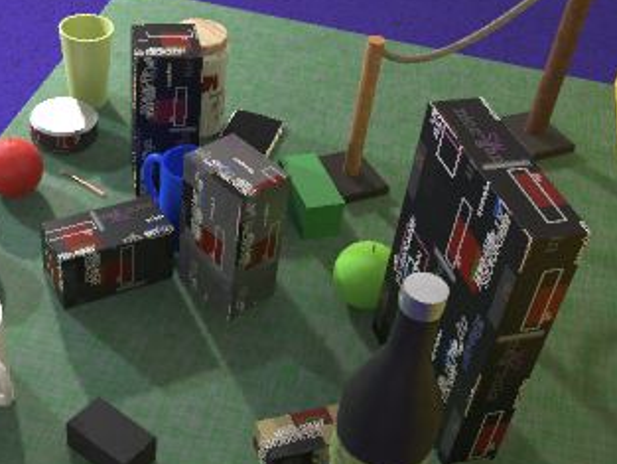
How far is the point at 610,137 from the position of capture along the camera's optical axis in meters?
1.373

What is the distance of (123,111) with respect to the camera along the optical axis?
4.186 ft

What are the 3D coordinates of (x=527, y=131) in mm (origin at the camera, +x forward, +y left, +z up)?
(1327, -297, 136)

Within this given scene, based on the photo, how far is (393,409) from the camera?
0.672 meters

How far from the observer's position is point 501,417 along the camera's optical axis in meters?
0.865

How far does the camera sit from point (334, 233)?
44.56 inches

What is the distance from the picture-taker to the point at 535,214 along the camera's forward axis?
29.01 inches

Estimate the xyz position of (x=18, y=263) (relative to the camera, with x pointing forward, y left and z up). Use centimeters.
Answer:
(102.9, 31.9, -3.5)

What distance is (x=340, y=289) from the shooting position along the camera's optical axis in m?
1.021

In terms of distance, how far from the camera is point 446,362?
2.834ft

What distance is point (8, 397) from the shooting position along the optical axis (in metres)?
0.835
